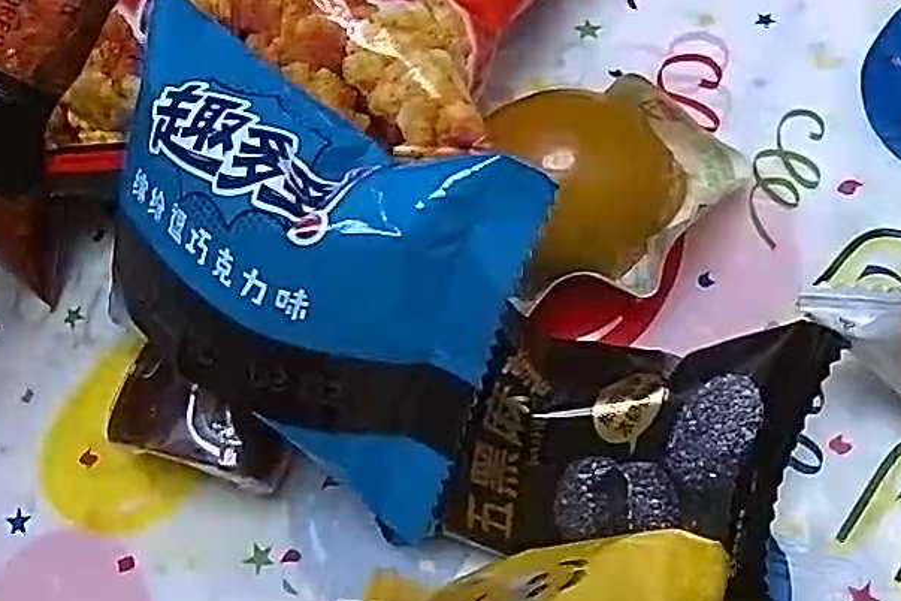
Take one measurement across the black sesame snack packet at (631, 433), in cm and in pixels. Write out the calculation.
Actual size ≈ 5.0 cm
Opposite edges: (473, 417), (792, 451)
Size in pixels = √((792 − 473)² + (451 − 417)²) = 321 px
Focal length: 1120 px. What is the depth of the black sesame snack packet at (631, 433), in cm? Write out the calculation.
Depth = focal length × actual size / size in pixels = 1120 × 5.0 / 321 = 17.4 cm
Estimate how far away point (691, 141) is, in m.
0.207
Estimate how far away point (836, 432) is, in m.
0.196
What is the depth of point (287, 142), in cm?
16.3
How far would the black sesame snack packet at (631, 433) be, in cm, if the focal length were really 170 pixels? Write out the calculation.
Depth = focal length × actual size / size in pixels = 170 × 5.0 / 321 = 2.6 cm
